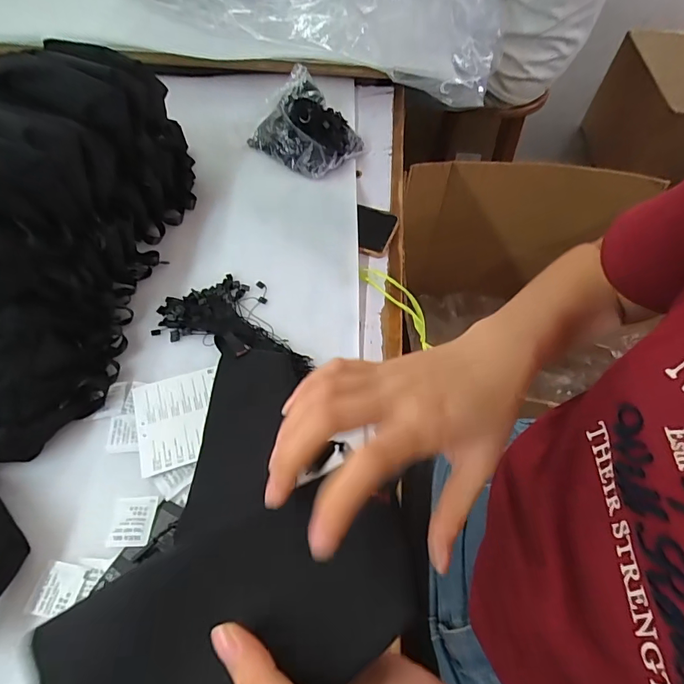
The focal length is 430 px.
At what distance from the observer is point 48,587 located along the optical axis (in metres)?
0.36

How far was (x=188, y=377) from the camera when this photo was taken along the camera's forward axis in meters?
0.46

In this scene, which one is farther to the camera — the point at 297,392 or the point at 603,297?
the point at 603,297

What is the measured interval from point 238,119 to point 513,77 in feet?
2.08

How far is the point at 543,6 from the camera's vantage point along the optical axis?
856mm

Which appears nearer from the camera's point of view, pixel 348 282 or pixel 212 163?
pixel 348 282

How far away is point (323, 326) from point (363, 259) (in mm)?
121

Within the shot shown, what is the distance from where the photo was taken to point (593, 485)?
28.1 cm

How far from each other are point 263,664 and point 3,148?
0.48 metres

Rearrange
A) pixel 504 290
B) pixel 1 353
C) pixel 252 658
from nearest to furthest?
pixel 252 658 → pixel 1 353 → pixel 504 290

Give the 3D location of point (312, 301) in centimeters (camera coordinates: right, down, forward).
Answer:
(-3.5, -5.0, 52.4)

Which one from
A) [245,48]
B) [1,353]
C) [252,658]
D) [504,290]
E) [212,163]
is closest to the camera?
[252,658]

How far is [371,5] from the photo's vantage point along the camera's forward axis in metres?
0.70

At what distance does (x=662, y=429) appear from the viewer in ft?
0.75

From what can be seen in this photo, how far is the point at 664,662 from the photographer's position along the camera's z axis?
0.21 meters

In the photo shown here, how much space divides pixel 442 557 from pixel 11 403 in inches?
15.79

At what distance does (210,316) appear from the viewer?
500 mm

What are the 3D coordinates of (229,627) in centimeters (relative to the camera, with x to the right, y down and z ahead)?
(-5.1, 12.8, 19.3)

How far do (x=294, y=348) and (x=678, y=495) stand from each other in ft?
1.17

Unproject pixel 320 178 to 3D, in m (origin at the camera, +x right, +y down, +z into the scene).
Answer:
(-0.031, -0.235, 0.614)

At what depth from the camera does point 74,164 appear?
1.506ft

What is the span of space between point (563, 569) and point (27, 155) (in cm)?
56.9

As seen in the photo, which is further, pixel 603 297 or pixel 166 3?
pixel 166 3
